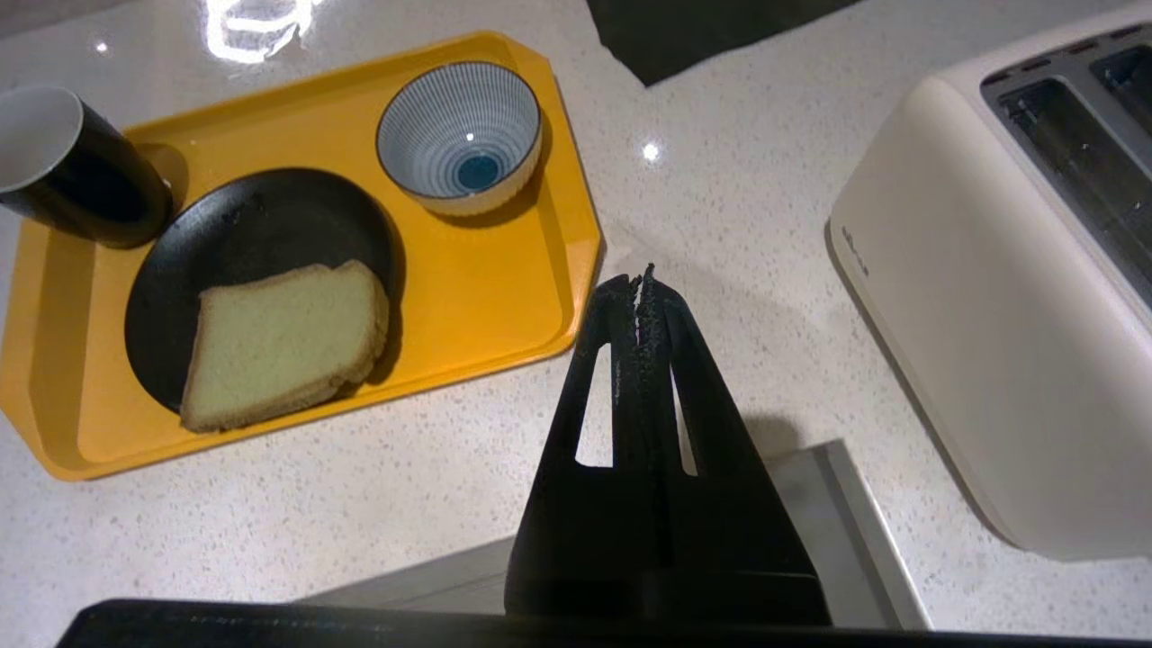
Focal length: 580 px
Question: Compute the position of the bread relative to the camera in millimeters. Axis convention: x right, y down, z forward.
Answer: (-190, 1, 383)

